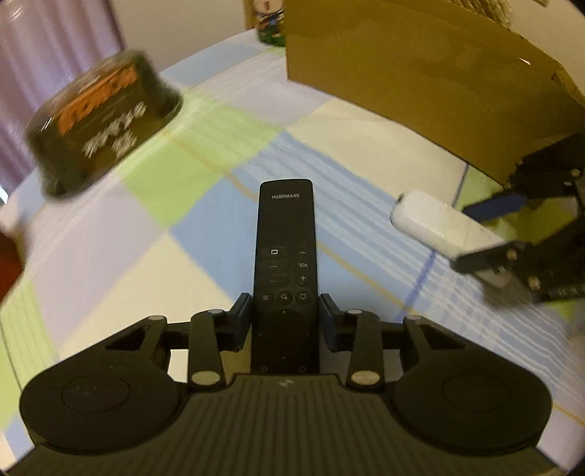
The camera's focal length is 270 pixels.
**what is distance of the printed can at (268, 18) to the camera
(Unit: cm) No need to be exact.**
The printed can at (268, 18) sits about 33 centimeters away.

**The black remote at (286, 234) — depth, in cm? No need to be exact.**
It's roughly 17 centimeters from the lens.

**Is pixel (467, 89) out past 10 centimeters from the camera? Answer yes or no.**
yes

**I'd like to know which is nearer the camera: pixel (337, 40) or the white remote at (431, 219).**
The white remote at (431, 219), it seems.

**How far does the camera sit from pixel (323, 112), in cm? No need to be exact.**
Roughly 27 centimeters from the viewpoint.

